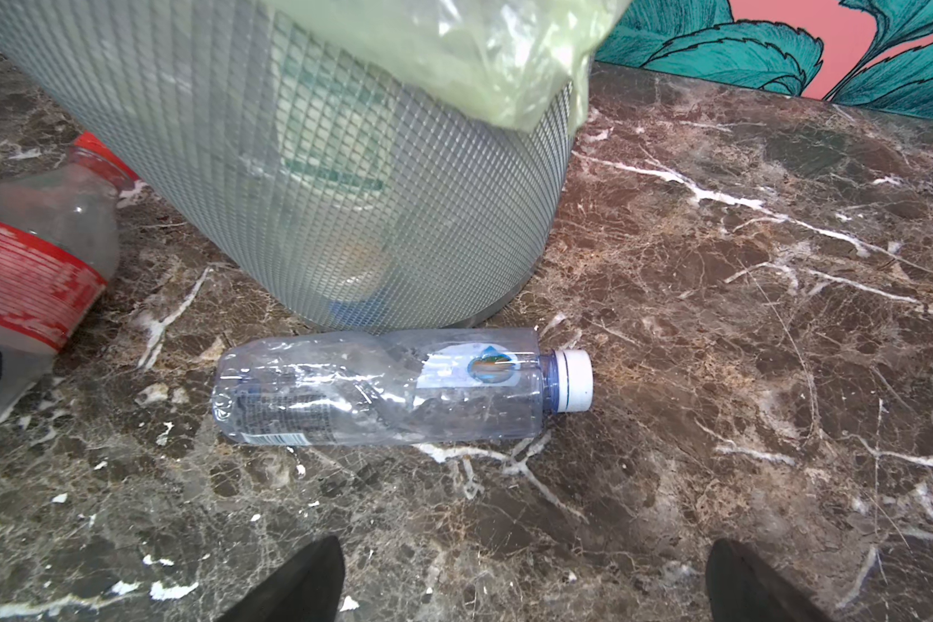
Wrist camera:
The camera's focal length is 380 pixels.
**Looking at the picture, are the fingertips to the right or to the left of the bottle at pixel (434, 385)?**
right

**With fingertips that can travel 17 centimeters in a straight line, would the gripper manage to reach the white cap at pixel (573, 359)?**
yep

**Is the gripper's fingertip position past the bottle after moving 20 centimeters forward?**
yep

